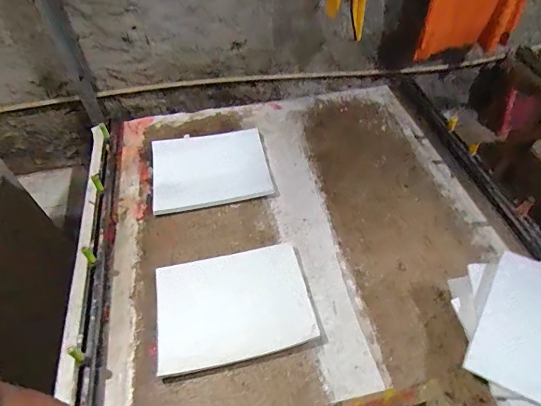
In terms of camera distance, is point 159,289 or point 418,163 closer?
point 159,289

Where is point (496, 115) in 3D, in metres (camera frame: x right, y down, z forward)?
(1.158, -0.448, 1.943)

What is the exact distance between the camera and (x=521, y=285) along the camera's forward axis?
60.5 cm

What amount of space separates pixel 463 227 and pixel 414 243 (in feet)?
0.36

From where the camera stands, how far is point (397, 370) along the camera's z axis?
0.61 m

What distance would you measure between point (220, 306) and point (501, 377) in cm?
45.5

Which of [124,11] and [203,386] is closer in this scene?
[203,386]

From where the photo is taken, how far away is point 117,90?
1.58 meters

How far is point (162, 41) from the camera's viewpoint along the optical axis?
1.53 meters

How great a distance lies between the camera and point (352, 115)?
3.316ft

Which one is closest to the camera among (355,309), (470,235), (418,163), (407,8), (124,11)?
(355,309)

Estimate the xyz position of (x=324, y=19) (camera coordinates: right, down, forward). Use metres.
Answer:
(0.225, -0.770, 1.591)

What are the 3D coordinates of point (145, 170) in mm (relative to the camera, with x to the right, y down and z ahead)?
(-294, -76, 893)

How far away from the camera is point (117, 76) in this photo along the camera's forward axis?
153.3cm

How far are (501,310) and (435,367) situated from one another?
0.14 meters

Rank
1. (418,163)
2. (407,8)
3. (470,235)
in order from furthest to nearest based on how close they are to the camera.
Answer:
(407,8) > (418,163) > (470,235)

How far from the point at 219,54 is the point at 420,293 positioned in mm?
1361

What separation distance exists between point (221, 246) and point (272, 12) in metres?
1.23

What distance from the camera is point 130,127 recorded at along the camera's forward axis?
0.98 meters

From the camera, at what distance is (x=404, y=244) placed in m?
0.75

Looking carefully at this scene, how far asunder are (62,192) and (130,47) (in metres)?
0.74

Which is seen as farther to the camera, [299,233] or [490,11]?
[490,11]

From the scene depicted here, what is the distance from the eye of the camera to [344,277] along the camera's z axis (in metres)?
0.71
